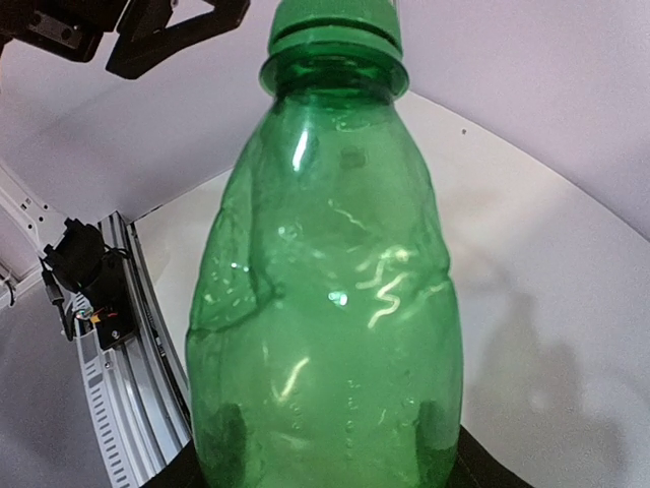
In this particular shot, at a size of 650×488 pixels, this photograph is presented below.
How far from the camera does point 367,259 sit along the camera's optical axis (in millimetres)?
58

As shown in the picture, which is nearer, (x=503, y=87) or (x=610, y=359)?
(x=610, y=359)

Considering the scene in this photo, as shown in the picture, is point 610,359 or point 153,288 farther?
point 153,288

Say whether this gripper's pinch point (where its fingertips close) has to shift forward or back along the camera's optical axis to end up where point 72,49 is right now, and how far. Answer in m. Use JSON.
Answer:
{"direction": "forward", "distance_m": 0.026}

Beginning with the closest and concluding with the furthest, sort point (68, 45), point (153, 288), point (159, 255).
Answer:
point (68, 45)
point (153, 288)
point (159, 255)

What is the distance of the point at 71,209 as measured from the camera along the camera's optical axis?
56.7 centimetres

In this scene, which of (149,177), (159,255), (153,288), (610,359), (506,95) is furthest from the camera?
(149,177)

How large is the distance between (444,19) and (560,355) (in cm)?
65.5

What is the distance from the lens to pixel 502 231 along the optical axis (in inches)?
18.85

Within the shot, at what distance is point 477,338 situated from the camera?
381mm

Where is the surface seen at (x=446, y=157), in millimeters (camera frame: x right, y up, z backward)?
(223, 159, -606)

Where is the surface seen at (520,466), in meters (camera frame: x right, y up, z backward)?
(0.205, -0.236, -0.274)

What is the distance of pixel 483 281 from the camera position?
1.412ft

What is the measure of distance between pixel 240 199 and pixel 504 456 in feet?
1.246

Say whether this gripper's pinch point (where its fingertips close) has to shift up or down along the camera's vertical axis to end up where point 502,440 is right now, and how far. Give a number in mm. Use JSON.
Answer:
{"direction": "down", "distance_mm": 159}

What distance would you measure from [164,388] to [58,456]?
0.211 metres

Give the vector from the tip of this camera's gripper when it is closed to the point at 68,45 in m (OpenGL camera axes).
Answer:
(-0.126, 0.148, -0.023)

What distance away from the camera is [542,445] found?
282 millimetres

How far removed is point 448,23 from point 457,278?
1.742ft

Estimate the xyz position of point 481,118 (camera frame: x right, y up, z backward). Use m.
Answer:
(0.334, 0.267, -0.663)

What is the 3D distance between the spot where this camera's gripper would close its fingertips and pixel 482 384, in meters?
0.324

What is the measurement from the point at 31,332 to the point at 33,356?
54 mm

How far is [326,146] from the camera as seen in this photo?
62 millimetres

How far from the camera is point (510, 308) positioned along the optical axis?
0.398 m

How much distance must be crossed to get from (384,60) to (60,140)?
2.149 feet

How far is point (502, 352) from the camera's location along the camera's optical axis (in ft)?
1.190

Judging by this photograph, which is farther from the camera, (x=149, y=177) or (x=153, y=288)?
(x=149, y=177)
